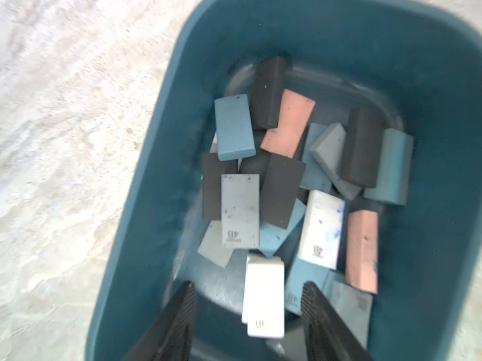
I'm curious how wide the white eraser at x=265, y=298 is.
~0.9 in

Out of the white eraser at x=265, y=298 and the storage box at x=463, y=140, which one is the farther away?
the white eraser

